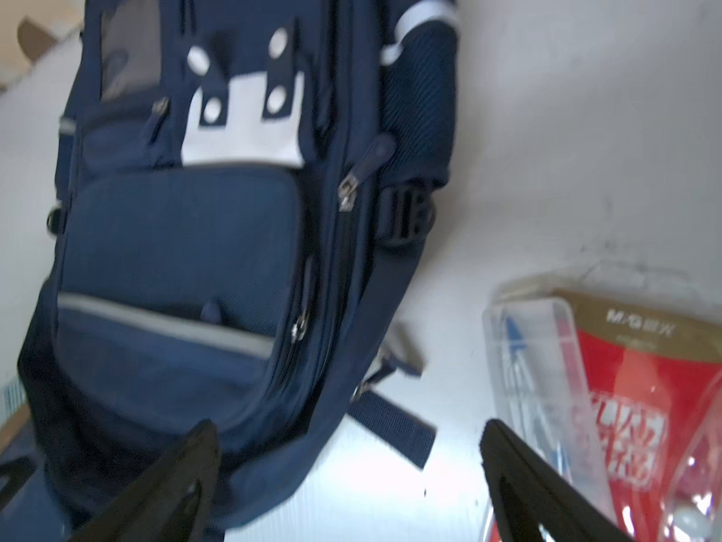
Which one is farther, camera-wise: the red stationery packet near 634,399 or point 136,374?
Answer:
Point 136,374
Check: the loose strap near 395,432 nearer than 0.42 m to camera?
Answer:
Yes
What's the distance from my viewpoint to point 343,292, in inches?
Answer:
About 7 in
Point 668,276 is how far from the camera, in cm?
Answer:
About 15 cm
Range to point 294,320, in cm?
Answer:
About 18 cm
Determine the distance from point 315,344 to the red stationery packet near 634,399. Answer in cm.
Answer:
About 16 cm
